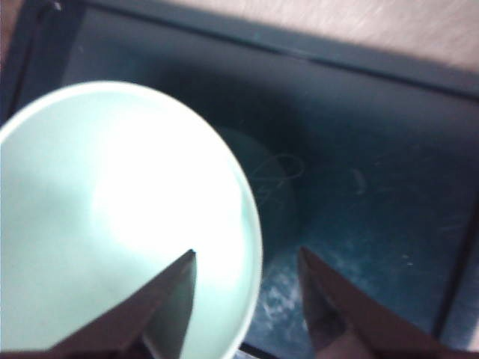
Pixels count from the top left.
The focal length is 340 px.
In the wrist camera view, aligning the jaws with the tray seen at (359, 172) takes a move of 51 mm to the right and 19 mm up.
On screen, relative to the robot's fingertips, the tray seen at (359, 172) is higher.
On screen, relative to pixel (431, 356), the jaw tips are higher.
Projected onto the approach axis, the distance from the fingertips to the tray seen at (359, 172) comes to 40 mm.
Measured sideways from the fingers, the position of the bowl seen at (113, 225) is 69 mm to the left.
